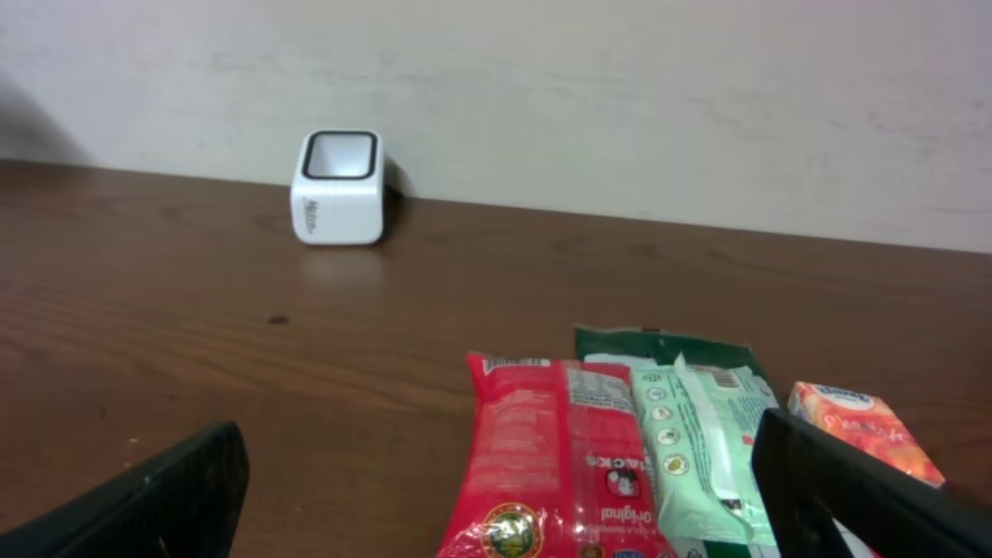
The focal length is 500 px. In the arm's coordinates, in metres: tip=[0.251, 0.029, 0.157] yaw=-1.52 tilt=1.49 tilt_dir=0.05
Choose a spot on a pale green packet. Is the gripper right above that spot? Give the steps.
Pale green packet: pixel (693, 442)
Where the gripper would land: below the image
Offset right in the image ≈ 0.113 m
Offset up in the image ≈ 0.128 m
Image right, in the arm's axes = (cos(yaw), sin(yaw)) = (cos(-1.52), sin(-1.52)) = (0.051, -0.999)
Image up, in the arm's axes = (-sin(yaw), cos(yaw)) = (0.999, 0.051)
Move = offset right * image right + offset up * image up = 0.113 * (0.051, -0.999) + 0.128 * (0.999, 0.051) = (0.134, -0.106) m
Goal = tip + move = (0.251, 0.029) + (0.134, -0.106) = (0.385, -0.077) m
Length of the move = sqrt(0.134^2 + (-0.106)^2) = 0.171 m
Lined up (within 0.02 m)? 0.171 >= 0.02, so no
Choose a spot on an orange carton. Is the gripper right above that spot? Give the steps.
Orange carton: pixel (861, 425)
Where the gripper would land: below the image
Offset right in the image ≈ 0.215 m
Offset up in the image ≈ 0.143 m
Image right, in the arm's axes = (cos(yaw), sin(yaw)) = (cos(-1.52), sin(-1.52)) = (0.051, -0.999)
Image up, in the arm's axes = (-sin(yaw), cos(yaw)) = (0.999, 0.051)
Move = offset right * image right + offset up * image up = 0.215 * (0.051, -0.999) + 0.143 * (0.999, 0.051) = (0.154, -0.207) m
Goal = tip + move = (0.251, 0.029) + (0.154, -0.207) = (0.405, -0.178) m
Length of the move = sqrt(0.154^2 + (-0.207)^2) = 0.258 m
Lined up (within 0.02 m)? 0.258 >= 0.02, so no
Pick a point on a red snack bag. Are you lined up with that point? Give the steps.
Red snack bag: pixel (561, 456)
Where the gripper would land: below the image
Offset right in the image ≈ 0.039 m
Offset up in the image ≈ 0.113 m
Image right, in the arm's axes = (cos(yaw), sin(yaw)) = (cos(-1.52), sin(-1.52)) = (0.051, -0.999)
Image up, in the arm's axes = (-sin(yaw), cos(yaw)) = (0.999, 0.051)
Move = offset right * image right + offset up * image up = 0.039 * (0.051, -0.999) + 0.113 * (0.999, 0.051) = (0.115, -0.033) m
Goal = tip + move = (0.251, 0.029) + (0.115, -0.033) = (0.366, -0.004) m
Length of the move = sqrt(0.115^2 + (-0.033)^2) = 0.120 m
Lined up (within 0.02 m)? 0.120 >= 0.02, so no
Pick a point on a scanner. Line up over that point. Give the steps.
Scanner: pixel (337, 185)
Where the gripper would land: below the image
Offset right in the image ≈ -0.148 m
Offset up in the image ≈ 0.398 m
Image right, in the arm's axes = (cos(yaw), sin(yaw)) = (cos(-1.52), sin(-1.52)) = (0.051, -0.999)
Image up, in the arm's axes = (-sin(yaw), cos(yaw)) = (0.999, 0.051)
Move = offset right * image right + offset up * image up = -0.148 * (0.051, -0.999) + 0.398 * (0.999, 0.051) = (0.390, 0.168) m
Goal = tip + move = (0.251, 0.029) + (0.390, 0.168) = (0.641, 0.197) m
Length of the move = sqrt(0.390^2 + 0.168^2) = 0.425 m
Lined up already (within 0.02 m)? 0.425 >= 0.02, so no
